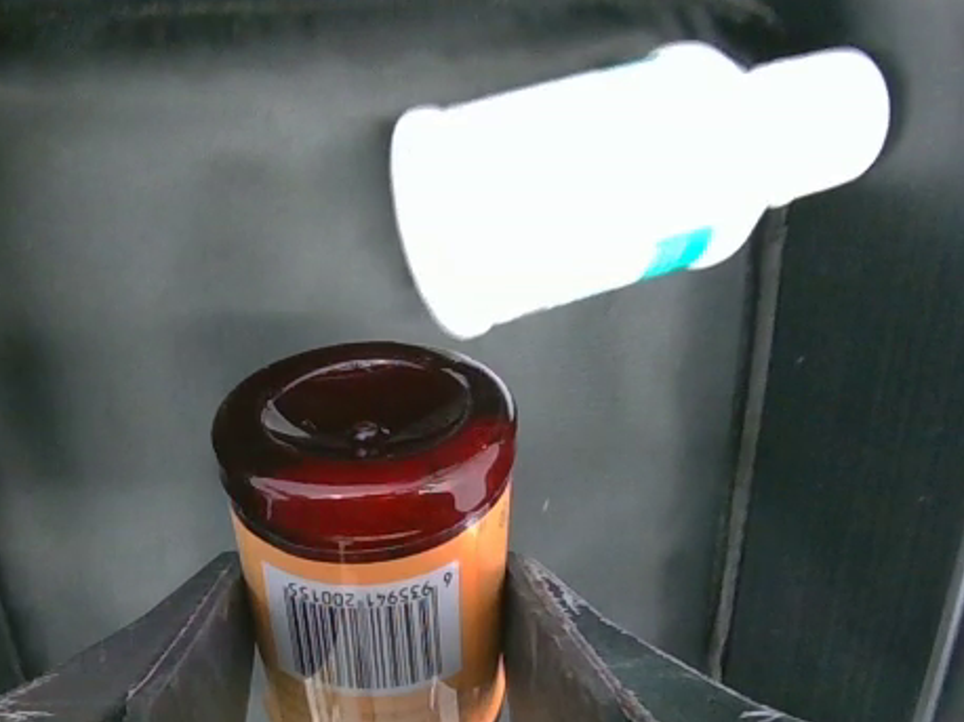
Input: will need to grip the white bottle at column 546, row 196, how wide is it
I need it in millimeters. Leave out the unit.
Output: 41
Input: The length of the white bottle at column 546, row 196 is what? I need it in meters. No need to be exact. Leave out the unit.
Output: 0.10
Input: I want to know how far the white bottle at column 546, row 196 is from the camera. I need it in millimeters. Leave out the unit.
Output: 155
